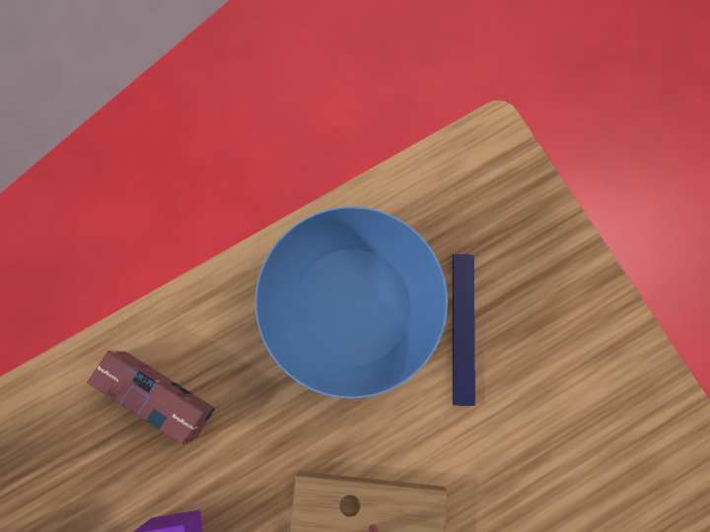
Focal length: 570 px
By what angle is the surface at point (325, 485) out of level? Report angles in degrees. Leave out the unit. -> 1
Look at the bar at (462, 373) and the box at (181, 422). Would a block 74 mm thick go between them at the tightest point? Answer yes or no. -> Yes.
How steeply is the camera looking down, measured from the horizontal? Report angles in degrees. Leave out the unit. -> 81
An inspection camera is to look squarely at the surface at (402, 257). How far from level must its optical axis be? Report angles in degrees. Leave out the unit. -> 34
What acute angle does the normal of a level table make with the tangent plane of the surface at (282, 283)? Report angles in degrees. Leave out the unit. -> 31
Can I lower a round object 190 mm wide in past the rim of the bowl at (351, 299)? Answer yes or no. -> No.
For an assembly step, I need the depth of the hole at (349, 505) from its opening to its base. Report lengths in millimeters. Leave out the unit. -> 7
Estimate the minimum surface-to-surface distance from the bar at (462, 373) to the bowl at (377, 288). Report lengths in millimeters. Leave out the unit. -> 25
